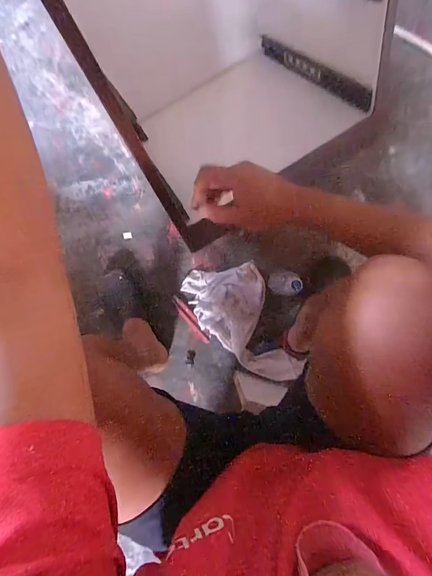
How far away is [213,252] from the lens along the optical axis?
0.88 meters

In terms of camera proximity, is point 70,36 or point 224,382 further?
point 224,382

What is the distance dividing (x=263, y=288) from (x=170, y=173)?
373 millimetres

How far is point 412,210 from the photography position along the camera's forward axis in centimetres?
90.4

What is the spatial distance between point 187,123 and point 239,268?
37.2cm

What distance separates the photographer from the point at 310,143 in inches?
27.66

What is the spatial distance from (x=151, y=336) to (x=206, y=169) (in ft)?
1.66

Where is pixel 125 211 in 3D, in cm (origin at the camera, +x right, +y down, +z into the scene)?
(-23.9, -20.3, 86.1)

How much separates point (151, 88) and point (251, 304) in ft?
1.85

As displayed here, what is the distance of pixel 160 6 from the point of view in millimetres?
676

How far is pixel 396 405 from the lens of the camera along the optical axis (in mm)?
356

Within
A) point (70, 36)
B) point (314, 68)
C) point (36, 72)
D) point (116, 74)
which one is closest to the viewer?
point (70, 36)

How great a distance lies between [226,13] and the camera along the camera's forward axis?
709 mm

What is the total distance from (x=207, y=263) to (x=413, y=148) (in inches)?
25.64

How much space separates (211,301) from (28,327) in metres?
0.66

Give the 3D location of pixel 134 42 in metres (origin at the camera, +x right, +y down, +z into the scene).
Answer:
(-0.177, -0.532, 0.703)

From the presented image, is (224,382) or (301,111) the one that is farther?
(224,382)

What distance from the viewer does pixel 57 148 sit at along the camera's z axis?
33.54 inches

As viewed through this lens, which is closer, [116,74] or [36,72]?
[116,74]

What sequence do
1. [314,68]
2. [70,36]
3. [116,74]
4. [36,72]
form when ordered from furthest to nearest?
[36,72], [116,74], [314,68], [70,36]

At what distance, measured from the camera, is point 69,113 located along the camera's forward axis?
84.8 cm

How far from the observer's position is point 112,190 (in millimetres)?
857

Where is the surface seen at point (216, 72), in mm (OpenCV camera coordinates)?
(2, -478, 720)
